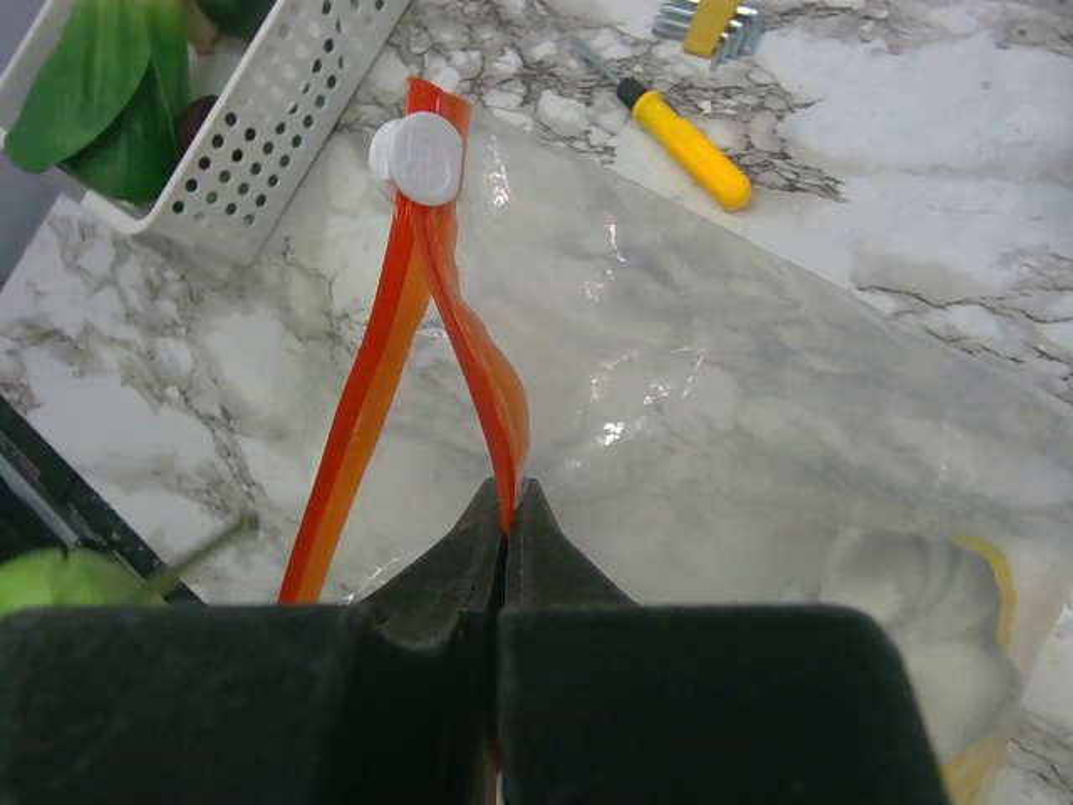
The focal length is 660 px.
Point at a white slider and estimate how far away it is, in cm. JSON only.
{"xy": [416, 161], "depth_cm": 11.2}
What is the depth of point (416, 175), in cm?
11.3
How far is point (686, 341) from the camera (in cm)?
33.3
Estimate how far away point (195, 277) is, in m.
0.463
